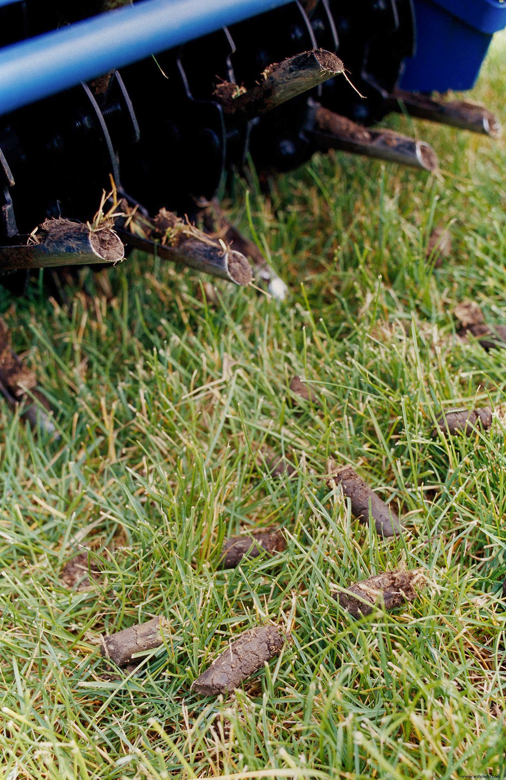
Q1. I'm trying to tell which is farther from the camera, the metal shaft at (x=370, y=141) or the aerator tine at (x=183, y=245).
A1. Measured from the camera, the farther of the metal shaft at (x=370, y=141) and the aerator tine at (x=183, y=245) is the metal shaft.

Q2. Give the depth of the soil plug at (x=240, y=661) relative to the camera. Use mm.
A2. The soil plug at (x=240, y=661) has a depth from the camera of 514 millimeters.

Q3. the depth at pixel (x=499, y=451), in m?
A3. The estimated depth of pixel (x=499, y=451) from the camera is 0.575 meters.

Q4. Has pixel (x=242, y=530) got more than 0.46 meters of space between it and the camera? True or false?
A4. True

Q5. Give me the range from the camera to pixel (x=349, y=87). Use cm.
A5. The estimated depth of pixel (x=349, y=87) from the camera is 74.5 centimeters.

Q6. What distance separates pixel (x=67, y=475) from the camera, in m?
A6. The z-distance from the camera to pixel (x=67, y=475) is 0.637 meters.

